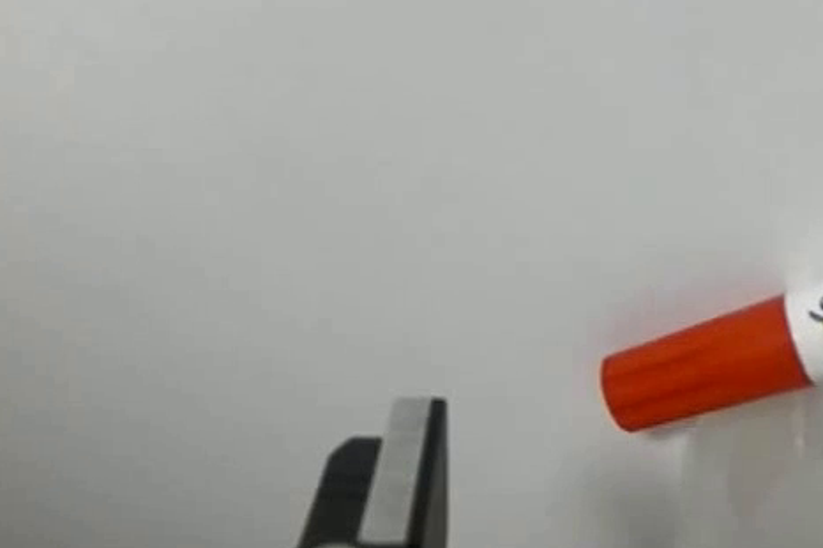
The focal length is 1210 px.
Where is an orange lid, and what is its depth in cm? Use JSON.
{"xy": [723, 361], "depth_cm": 22.0}
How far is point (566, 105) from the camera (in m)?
0.20
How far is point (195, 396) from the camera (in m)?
0.26
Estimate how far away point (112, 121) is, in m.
0.21
